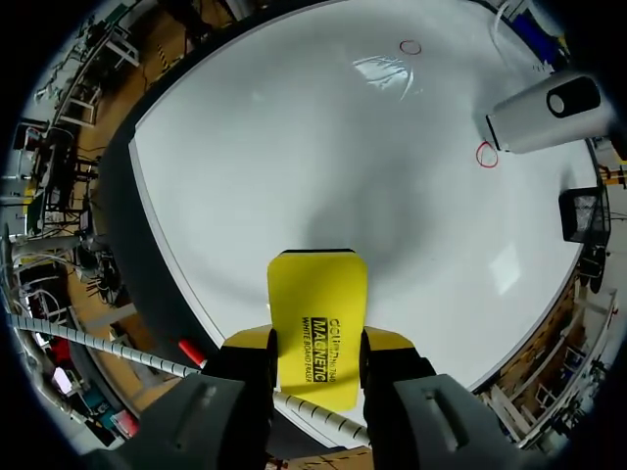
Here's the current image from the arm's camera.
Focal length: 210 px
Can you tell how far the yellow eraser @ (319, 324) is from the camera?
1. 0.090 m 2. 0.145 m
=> 1.
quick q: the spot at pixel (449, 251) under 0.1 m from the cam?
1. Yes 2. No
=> 2.
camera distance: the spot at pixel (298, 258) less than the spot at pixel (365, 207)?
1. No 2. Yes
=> 2.
